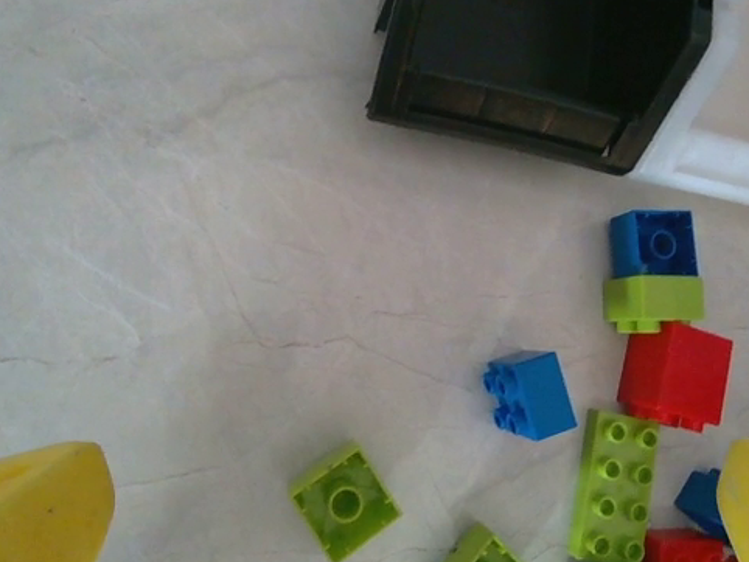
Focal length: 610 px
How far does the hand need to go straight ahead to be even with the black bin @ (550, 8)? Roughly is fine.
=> 26 cm
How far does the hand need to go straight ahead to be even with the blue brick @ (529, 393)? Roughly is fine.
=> 12 cm
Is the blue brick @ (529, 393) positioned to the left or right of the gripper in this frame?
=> right
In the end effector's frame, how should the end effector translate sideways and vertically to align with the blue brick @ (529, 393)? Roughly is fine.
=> right 5 cm, down 9 cm
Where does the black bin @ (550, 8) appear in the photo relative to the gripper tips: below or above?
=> above
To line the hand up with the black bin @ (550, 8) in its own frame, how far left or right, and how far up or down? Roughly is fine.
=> right 7 cm, up 4 cm
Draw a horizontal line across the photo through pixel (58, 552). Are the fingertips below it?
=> no
